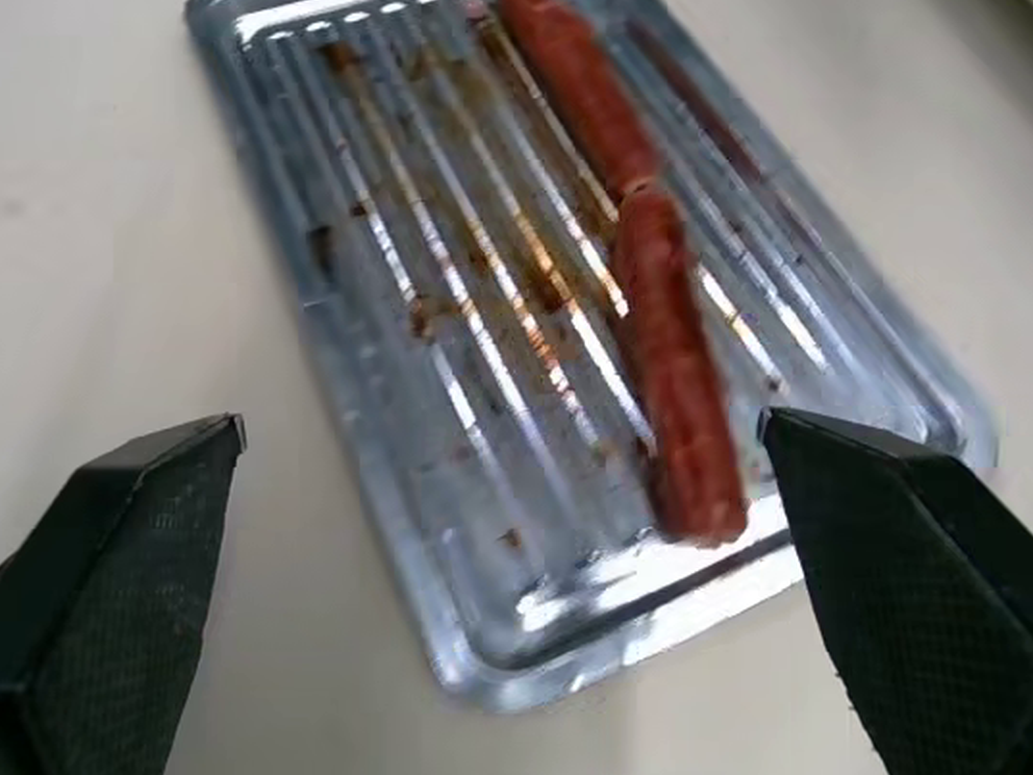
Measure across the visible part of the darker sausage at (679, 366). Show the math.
Actual size ≈ 1.7 cm
Opposite edges: (635, 376), (711, 360)
Size in the image = sqrt((711 - 635)^2 + (376 - 360)^2) = 78 px
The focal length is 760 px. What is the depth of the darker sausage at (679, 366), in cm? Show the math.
Depth = focal length * actual size / size in the image = 760 * 1.7 / 78 = 16.6 cm
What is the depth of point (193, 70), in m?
0.231
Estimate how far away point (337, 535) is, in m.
0.173
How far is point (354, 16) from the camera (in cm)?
23.6
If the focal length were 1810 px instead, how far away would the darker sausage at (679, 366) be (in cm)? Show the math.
Depth = focal length * actual size / size in the image = 1810 * 1.7 / 78 = 39.4 cm
